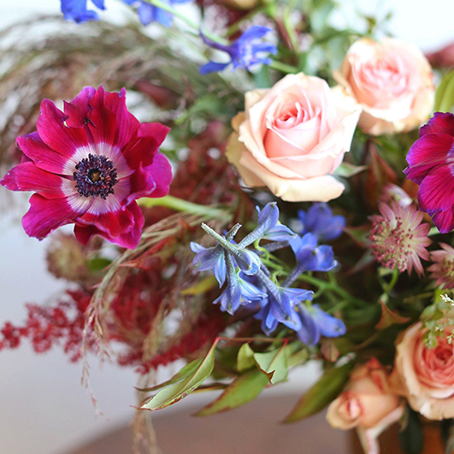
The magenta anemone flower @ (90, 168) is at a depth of 43.6 cm.
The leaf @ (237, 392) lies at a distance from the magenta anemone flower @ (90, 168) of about 15.1 cm.
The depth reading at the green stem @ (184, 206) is 51.3 cm.
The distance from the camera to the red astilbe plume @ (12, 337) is 52.7 cm.
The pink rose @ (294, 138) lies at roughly 47.7 cm from the camera.
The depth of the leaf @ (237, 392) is 52.0 cm.
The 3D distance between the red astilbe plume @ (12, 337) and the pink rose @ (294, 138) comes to 17.1 cm.
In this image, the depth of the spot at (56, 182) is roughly 43.9 cm.
